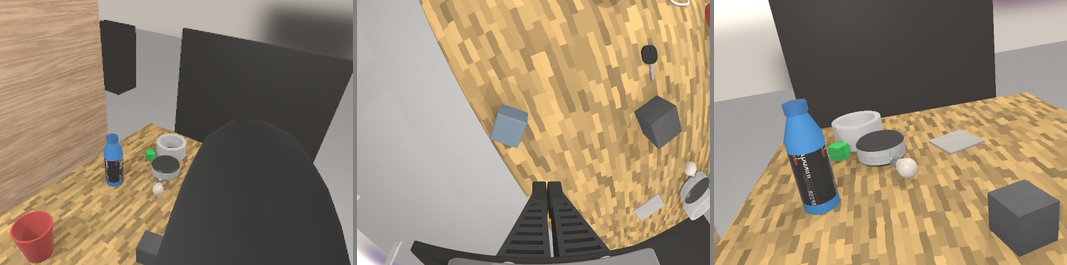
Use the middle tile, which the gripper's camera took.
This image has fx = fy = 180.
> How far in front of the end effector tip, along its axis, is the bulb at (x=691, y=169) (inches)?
Approx. 4.6 inches.
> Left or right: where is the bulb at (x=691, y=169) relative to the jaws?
Right.
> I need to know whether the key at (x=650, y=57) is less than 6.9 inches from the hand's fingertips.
No.
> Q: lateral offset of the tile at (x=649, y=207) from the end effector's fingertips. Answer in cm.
Right by 26.8 centimeters.
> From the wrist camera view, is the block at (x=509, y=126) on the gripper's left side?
Yes.
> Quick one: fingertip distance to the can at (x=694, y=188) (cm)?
Approx. 40.7 centimeters.
